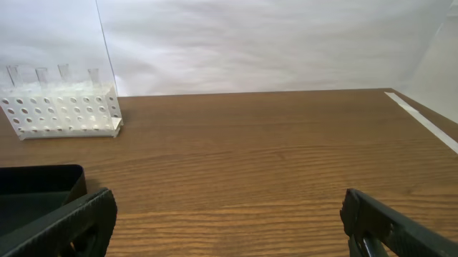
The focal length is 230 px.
The side of the gripper that the black tray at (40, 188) is on is the left.
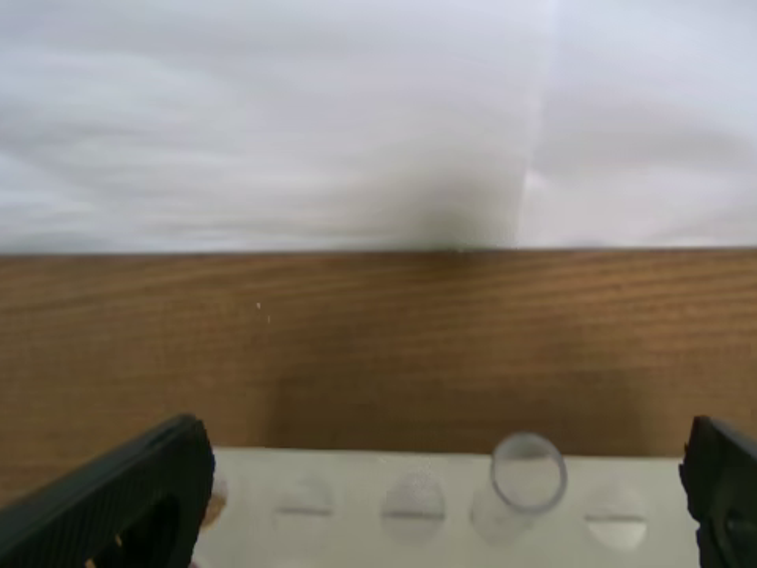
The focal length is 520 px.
The side of the gripper that the test tube is on is the right.
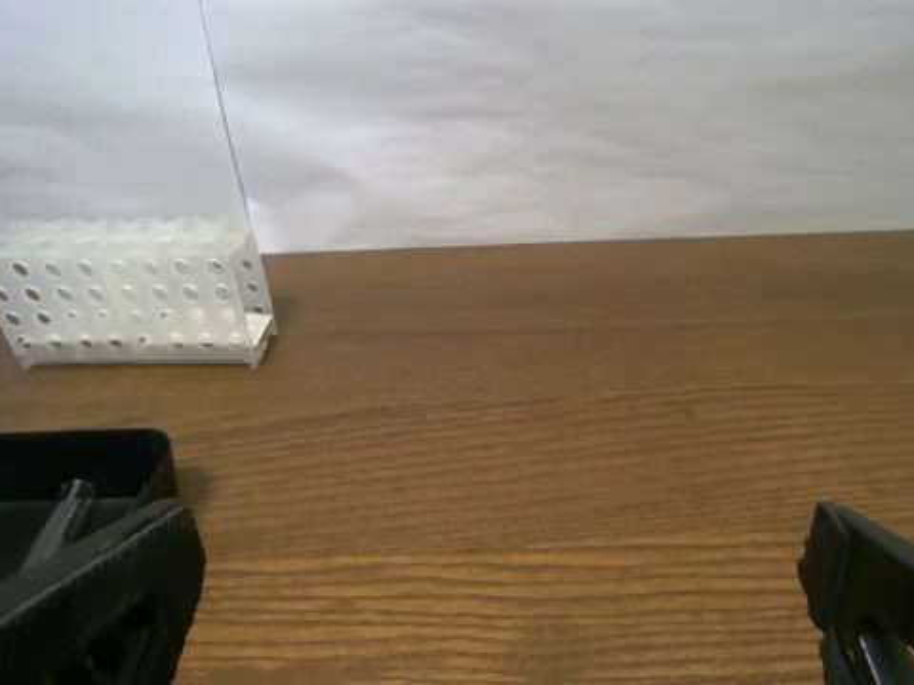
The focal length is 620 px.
The side of the gripper that the test tube at (77, 493) is on is the left.
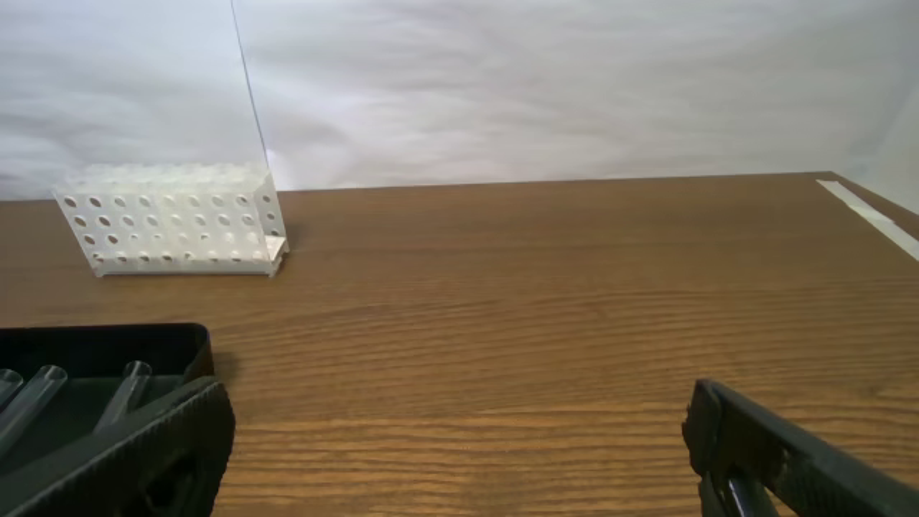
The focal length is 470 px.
The side of the gripper that the white rack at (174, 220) is on is the left.
